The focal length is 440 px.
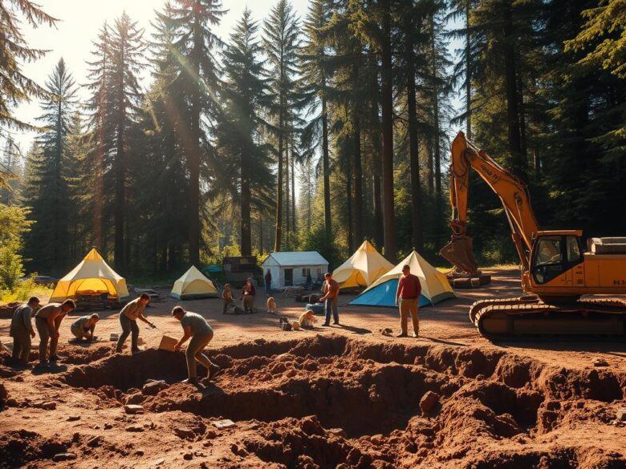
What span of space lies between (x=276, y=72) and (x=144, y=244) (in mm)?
17060

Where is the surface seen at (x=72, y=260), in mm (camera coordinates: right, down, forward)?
(-22490, 2487, 42347)

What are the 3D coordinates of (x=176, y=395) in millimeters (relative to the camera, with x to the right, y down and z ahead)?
(-2184, 2587, 7157)

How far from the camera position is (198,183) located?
29763 mm

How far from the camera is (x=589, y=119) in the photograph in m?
26.9

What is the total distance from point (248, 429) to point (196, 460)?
1351 mm

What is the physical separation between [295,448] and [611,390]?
4.68m

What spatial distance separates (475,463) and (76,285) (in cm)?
1845

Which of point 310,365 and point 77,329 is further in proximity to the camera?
point 77,329

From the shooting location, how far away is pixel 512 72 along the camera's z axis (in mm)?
23914

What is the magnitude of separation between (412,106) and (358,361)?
20.3 meters

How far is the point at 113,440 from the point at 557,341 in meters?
8.75

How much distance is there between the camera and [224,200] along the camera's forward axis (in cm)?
3204

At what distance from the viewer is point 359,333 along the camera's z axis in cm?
1068

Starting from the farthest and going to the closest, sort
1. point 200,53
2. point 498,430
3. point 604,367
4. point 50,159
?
point 50,159
point 200,53
point 604,367
point 498,430

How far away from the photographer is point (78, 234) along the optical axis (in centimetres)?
3729

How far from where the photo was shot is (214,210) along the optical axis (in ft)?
109

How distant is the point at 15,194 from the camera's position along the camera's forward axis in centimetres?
5115

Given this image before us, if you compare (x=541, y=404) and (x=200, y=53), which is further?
(x=200, y=53)

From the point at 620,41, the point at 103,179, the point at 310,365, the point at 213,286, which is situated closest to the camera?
the point at 310,365

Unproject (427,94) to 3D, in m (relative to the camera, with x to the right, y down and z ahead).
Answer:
(7.14, -8.74, 27.04)

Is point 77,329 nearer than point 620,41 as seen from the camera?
Yes

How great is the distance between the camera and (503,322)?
9.55 metres
